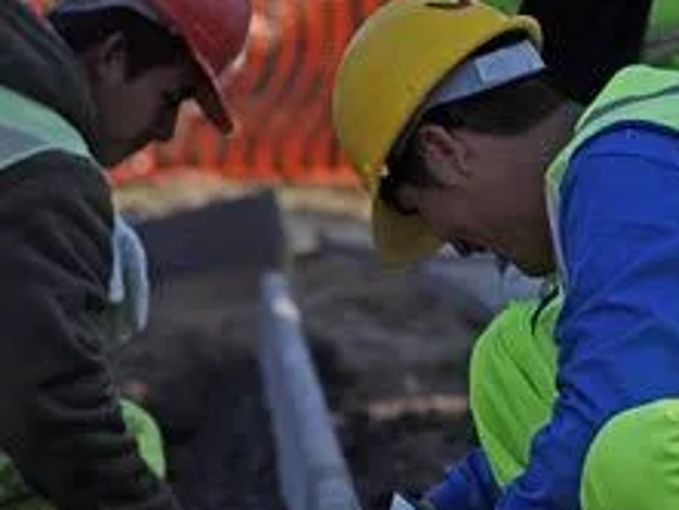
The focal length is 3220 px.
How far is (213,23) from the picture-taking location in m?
5.79

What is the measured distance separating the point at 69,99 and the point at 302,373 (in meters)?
3.09

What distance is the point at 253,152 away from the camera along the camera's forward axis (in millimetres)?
18269

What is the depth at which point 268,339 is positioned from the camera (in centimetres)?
985

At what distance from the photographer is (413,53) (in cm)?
457

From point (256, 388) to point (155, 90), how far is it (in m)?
4.12

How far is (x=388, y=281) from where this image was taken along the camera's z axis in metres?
12.4

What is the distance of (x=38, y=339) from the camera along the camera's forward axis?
548cm

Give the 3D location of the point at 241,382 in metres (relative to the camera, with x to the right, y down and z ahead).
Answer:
(-0.31, 0.40, 10.06)

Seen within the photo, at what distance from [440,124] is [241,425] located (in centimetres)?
494

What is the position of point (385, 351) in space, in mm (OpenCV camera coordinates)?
(156, 327, 10916)

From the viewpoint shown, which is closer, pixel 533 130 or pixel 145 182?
pixel 533 130

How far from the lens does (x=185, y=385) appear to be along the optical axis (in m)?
9.93

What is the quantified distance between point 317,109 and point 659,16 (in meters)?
12.5

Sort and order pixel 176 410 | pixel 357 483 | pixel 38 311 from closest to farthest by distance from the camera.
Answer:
pixel 38 311, pixel 357 483, pixel 176 410

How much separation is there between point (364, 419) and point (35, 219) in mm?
3737

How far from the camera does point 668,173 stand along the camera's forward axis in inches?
163

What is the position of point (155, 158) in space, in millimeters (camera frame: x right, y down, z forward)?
(-1023, -537, 17870)

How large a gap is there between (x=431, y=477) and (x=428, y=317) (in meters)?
3.61

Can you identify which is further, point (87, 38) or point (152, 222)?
point (152, 222)

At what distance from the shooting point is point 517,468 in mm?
4874

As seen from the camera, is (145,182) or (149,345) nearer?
(149,345)

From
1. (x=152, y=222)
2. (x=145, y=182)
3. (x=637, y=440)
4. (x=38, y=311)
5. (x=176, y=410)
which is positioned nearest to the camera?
(x=637, y=440)
